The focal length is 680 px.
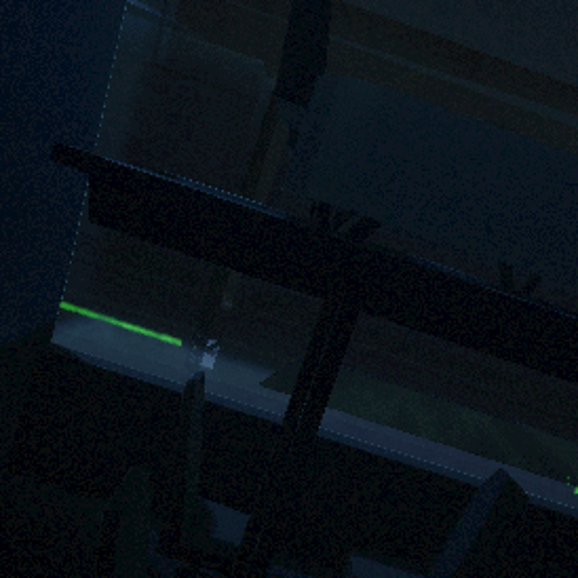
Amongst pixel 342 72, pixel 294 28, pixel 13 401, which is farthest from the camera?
pixel 342 72

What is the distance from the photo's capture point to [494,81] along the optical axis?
80.8 feet

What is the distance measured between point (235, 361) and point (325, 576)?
4.36 meters

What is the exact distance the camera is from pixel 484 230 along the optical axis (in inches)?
50.5

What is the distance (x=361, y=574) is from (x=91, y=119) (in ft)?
8.46

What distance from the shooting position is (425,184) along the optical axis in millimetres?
1273

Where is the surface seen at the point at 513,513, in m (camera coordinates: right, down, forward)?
(1.00, 1.01, 2.92)

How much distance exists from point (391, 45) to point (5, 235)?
2382cm

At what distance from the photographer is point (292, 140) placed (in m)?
2.70

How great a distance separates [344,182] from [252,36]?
24956mm

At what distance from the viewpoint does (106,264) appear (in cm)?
778

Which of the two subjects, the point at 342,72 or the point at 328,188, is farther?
the point at 342,72

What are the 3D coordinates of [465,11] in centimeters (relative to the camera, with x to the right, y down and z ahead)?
(629, -981, 2437)

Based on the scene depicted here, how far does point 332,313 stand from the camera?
2753mm

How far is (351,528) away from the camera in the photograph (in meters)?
3.81

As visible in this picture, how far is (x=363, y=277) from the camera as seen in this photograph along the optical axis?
2017mm

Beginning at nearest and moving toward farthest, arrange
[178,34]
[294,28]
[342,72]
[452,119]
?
[452,119]
[294,28]
[178,34]
[342,72]

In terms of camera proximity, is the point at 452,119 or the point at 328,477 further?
the point at 328,477

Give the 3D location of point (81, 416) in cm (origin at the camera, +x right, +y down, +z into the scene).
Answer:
(-115, 72, 377)

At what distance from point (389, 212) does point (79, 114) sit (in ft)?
7.76

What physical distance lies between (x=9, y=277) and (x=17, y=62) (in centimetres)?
96

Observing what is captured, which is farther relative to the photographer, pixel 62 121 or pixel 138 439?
pixel 138 439

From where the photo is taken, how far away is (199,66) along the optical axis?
24993 mm
